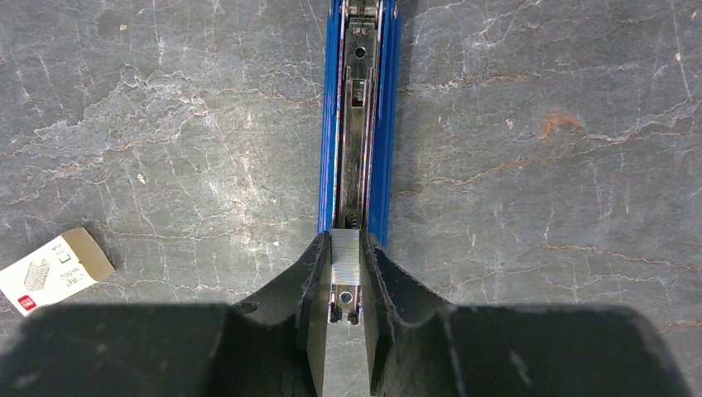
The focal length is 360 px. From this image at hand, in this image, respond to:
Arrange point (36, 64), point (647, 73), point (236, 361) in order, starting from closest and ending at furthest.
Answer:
point (236, 361) → point (647, 73) → point (36, 64)

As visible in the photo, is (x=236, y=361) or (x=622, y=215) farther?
(x=622, y=215)

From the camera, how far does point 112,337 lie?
1.26 inches

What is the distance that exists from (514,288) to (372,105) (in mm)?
127

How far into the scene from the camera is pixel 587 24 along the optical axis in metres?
0.153

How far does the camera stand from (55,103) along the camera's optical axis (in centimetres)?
18.2

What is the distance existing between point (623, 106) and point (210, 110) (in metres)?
0.194

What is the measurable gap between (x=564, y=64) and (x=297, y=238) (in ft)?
0.501

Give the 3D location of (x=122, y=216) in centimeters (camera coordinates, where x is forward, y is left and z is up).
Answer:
(19.8, 12.6, -0.9)

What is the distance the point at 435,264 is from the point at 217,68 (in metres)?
0.148

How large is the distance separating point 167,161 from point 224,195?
34 mm

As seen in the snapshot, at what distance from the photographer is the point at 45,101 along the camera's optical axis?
18.2 centimetres

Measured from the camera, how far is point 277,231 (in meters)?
0.193

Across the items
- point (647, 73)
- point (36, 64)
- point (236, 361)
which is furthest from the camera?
point (36, 64)

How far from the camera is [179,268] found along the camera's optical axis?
0.205 metres

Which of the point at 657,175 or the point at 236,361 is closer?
the point at 236,361

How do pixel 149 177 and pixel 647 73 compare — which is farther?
pixel 149 177

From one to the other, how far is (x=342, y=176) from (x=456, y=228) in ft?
0.239

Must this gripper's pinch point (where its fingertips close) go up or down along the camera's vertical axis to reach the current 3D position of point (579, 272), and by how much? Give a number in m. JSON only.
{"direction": "down", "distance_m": 0.021}

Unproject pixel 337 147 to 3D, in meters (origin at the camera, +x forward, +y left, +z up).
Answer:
(0.145, 0.005, 0.021)

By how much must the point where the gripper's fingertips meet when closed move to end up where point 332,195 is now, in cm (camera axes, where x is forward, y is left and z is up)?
(0.5, 0.6, 1.9)

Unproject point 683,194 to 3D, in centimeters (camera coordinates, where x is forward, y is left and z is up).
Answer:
(17.1, -16.1, 0.2)

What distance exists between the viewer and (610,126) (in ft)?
0.539

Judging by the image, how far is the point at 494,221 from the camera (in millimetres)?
182

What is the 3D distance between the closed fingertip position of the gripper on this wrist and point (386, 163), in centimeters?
3.8

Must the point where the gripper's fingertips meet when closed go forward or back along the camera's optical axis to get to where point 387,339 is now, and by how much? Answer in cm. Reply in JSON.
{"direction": "back", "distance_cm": 9.2}

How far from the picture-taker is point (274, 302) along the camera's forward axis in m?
0.077
